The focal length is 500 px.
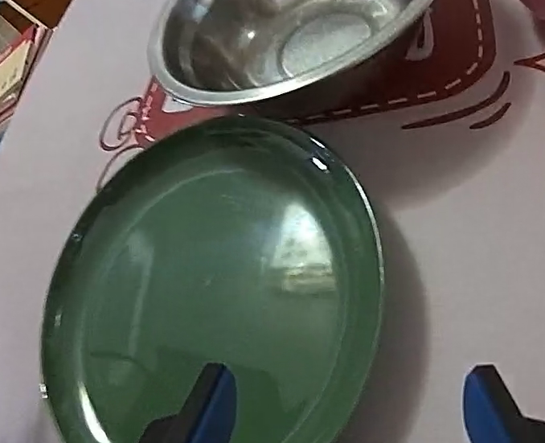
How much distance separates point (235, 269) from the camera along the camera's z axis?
208 mm

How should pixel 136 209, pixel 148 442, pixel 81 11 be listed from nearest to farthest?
1. pixel 148 442
2. pixel 136 209
3. pixel 81 11

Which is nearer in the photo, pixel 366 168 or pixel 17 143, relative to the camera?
pixel 366 168

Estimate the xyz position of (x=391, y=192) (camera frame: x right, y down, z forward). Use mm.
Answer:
(48, -12, 196)

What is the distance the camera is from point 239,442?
0.574 ft

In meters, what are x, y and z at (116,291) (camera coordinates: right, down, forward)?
(-0.078, 0.034, 0.235)

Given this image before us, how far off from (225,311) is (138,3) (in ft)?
0.98

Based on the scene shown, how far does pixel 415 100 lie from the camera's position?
20.9cm

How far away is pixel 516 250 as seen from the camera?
162mm

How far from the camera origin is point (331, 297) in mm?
180

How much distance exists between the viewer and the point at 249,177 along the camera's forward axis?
0.22 m

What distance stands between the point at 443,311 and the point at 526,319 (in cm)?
3.0

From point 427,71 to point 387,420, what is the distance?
15.4 cm

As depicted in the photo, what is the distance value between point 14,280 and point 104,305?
11.2 cm

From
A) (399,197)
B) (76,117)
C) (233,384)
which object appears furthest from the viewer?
(76,117)

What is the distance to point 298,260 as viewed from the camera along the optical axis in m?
0.19

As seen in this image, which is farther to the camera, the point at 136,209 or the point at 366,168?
the point at 136,209

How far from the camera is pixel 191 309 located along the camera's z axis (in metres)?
0.21

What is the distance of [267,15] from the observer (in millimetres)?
262

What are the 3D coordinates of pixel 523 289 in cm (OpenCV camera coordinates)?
(8.7, 2.3, 15.5)

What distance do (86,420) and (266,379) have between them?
98 mm

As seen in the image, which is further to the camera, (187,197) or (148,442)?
(187,197)

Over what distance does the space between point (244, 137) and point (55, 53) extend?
310 millimetres
